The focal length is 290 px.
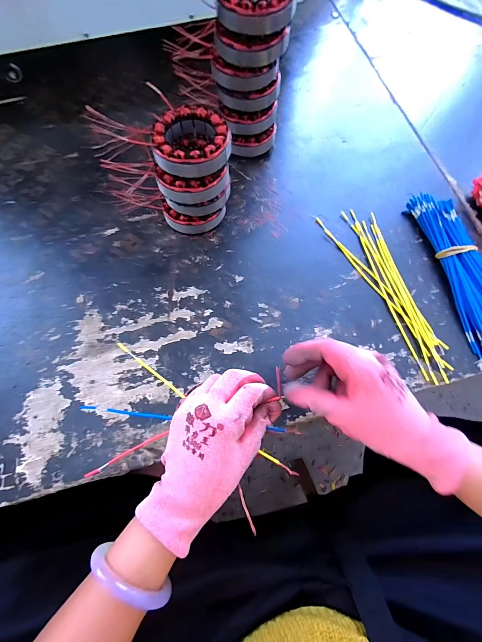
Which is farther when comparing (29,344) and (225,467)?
(29,344)

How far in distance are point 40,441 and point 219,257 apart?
300 mm

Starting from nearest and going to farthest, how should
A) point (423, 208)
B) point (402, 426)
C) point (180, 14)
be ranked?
point (402, 426) < point (423, 208) < point (180, 14)

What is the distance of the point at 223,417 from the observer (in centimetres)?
23.5

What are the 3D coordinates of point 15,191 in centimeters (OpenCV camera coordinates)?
(-33.7, -19.4, 43.6)

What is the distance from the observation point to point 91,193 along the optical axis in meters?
0.447

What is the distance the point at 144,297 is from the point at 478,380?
3.279 feet

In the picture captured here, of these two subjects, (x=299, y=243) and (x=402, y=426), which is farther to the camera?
(x=299, y=243)

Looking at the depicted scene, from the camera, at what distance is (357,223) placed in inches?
16.59

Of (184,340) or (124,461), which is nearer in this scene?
(124,461)

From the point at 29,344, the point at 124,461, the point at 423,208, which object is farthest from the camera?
the point at 423,208

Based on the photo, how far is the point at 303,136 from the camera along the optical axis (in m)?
0.490

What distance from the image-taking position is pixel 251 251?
1.340 feet

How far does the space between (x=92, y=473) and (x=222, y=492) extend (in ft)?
0.484

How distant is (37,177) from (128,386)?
381mm

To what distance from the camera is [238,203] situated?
17.29 inches

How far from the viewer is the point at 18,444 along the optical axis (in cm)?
31.0

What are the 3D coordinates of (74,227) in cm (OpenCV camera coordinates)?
(-23.9, -13.5, 42.0)

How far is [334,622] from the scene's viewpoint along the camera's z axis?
0.978ft

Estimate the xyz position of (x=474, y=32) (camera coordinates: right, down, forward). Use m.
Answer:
(0.464, -0.574, 0.580)

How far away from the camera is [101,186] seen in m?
0.453

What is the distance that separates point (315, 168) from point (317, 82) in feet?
0.692

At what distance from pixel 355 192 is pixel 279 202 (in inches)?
4.63
